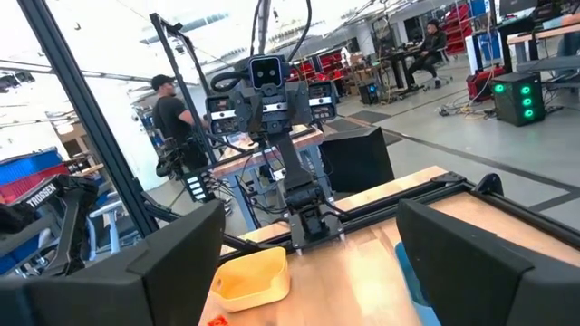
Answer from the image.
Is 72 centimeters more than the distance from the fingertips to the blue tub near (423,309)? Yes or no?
Yes.
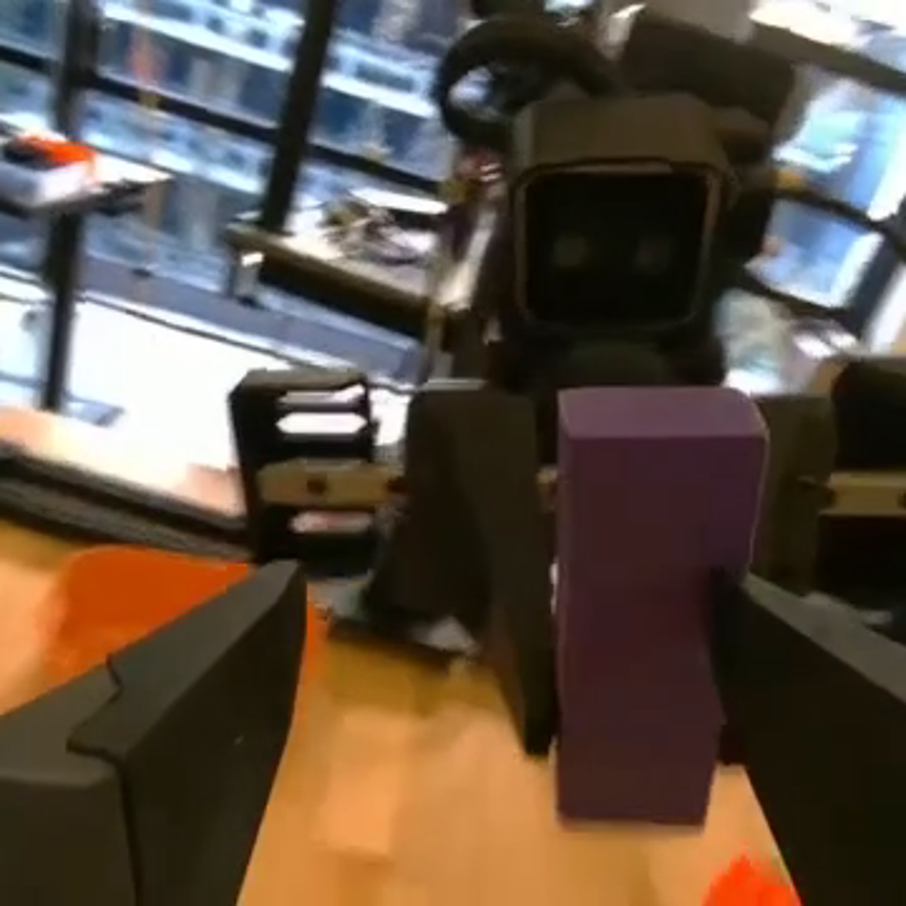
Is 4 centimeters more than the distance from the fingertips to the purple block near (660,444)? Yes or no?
Yes.
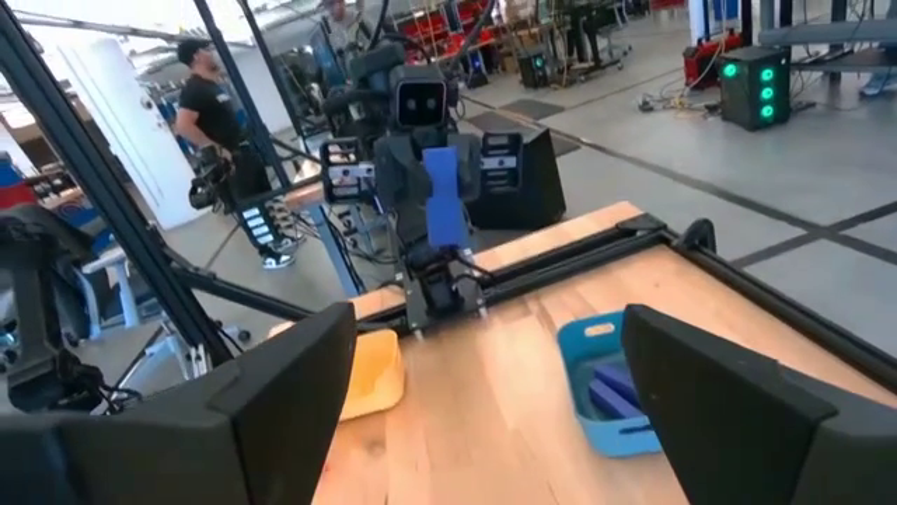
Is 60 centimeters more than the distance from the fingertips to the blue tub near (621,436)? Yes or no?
Yes.
